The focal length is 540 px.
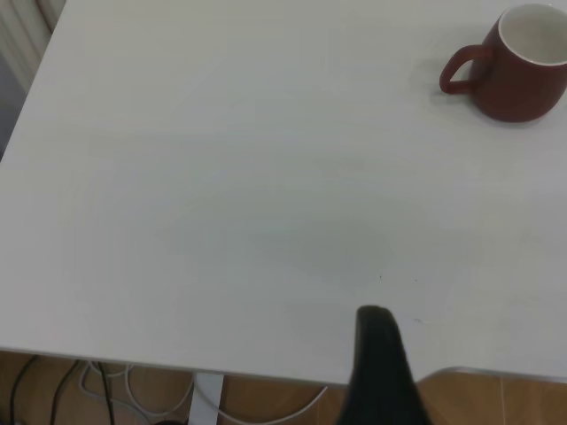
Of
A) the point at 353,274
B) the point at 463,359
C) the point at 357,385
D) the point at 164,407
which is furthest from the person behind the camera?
the point at 164,407

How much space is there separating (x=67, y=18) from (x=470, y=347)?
21.96 inches

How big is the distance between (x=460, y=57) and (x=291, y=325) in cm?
29.4

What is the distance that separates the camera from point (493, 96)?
527mm

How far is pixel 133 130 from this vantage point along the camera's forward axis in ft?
1.848

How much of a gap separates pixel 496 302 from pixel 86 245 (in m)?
0.375

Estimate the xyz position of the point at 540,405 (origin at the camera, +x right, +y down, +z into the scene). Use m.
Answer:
(0.603, 0.450, 1.316)

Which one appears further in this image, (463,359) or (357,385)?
(463,359)

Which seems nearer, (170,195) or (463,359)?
(463,359)

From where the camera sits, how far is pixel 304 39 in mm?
609

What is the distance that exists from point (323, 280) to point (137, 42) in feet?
1.137

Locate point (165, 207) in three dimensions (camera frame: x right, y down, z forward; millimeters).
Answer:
(-120, -11, 525)

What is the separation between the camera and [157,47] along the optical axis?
609 mm

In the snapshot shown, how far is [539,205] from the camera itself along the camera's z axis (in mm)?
516

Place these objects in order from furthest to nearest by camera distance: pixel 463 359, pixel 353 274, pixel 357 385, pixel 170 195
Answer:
1. pixel 170 195
2. pixel 353 274
3. pixel 463 359
4. pixel 357 385

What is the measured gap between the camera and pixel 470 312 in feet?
1.560

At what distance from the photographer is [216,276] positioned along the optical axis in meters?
0.495

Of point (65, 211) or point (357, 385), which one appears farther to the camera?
point (65, 211)

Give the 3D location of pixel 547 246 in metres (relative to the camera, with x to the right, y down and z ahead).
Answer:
(0.235, 0.025, 0.499)

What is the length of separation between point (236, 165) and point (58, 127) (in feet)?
0.626

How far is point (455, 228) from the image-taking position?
509mm

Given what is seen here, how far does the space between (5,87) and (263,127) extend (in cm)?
28.7

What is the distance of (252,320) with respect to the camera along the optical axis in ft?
1.565
